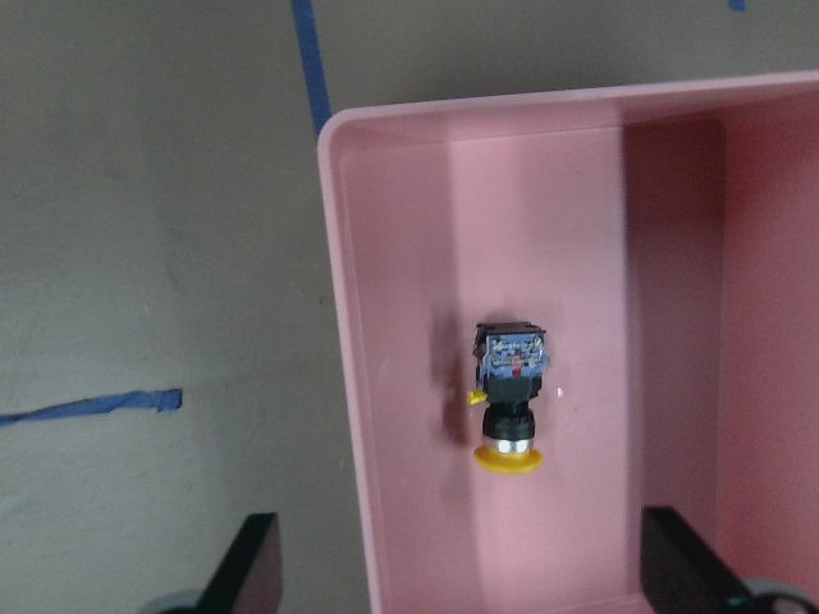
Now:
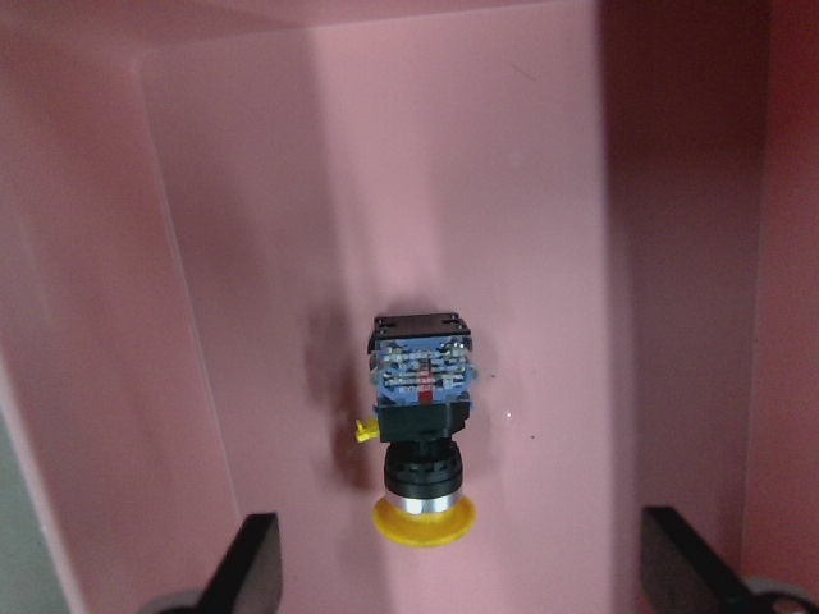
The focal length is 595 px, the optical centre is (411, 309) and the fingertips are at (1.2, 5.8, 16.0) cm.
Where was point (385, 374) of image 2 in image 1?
[492, 357]
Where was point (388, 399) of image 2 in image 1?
[493, 374]
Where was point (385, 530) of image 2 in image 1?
[485, 464]
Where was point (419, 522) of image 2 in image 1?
[507, 458]
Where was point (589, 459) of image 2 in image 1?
[613, 425]
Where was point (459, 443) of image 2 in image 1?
[532, 408]
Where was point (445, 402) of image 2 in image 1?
[529, 377]
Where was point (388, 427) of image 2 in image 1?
[491, 393]
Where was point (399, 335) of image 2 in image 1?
[502, 332]
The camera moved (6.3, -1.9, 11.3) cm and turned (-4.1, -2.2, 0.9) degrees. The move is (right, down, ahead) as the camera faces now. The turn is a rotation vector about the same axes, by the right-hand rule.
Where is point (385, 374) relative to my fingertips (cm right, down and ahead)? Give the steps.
Match in image 1: (492, 357)
Lens distortion: small
Without the rotation = (492, 357) rotated by (4.1, 2.2, -0.9) degrees = (516, 313)
Disparity in x = 516 − 385 = 131 px
Pixels from centre = 516 − 411 = 105 px
Depth = (focal length × move right − pixels from centre × move ahead) ÷ disparity = (595 × 6.3 − 105 × 11.3) ÷ 131 = (3748.5 − 1186.5) ÷ 131 = 2562 ÷ 131 = 19.6 cm
Right of the camera = (x − centre x) × depth ÷ focal length = (385 − 411) × 19.6 ÷ 595 = -0.9 cm
Down from the camera = (y − centre y) × depth ÷ focal length = (374 − 309) × 19.6 ÷ 595 = 2.1 cm
Offset = (right, down, depth) − fingertips = (-0.9, 2.1, 19.6) − (1.2, 5.8, 16.0) = (-2.1, -3.7, 3.6) cm
Would the fingertips close on that exact spot? no
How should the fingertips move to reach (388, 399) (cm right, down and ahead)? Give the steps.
Match in image 1: (493, 374)
Lens distortion: small
Without the rotation = (493, 374) rotated by (4.1, 2.2, -0.9) degrees = (517, 330)
Disparity in x = 517 − 388 = 129 px
Pixels from centre = 517 − 411 = 106 px
Depth = (focal length × move right − pixels from centre × move ahead) ÷ disparity = (595 × 6.3 − 106 × 11.3) ÷ 129 = (3748.5 − 1197.8) ÷ 129 = 2550.7 ÷ 129 = 19.8 cm
Right of the camera = (x − centre x) × depth ÷ focal length = (388 − 411) × 19.8 ÷ 595 = -0.8 cm
Down from the camera = (y − centre y) × depth ÷ focal length = (399 − 309) × 19.8 ÷ 595 = 3.0 cm
Offset = (right, down, depth) − fingertips = (-0.8, 3.0, 19.8) − (1.2, 5.8, 16.0) = (-2.0, -2.8, 3.8) cm
Would the fingertips close on that exact spot? no
